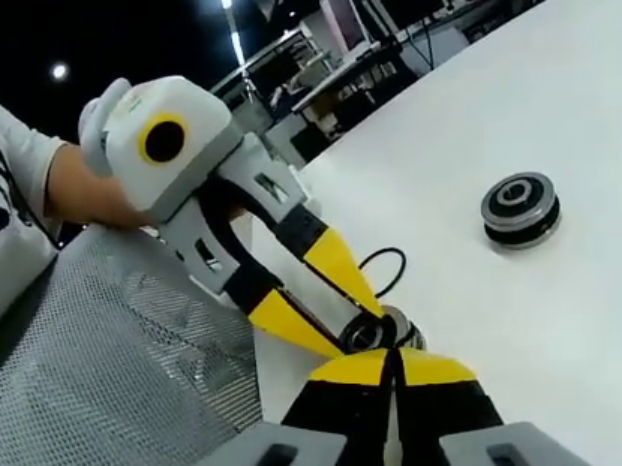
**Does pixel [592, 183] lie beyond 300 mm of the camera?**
No.

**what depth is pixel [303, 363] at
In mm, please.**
188 mm.

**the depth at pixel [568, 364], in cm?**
7.8 cm.

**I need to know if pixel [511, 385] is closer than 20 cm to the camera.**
Yes.

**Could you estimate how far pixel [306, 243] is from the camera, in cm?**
15.5 cm.

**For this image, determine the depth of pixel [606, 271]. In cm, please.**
8.7 cm.

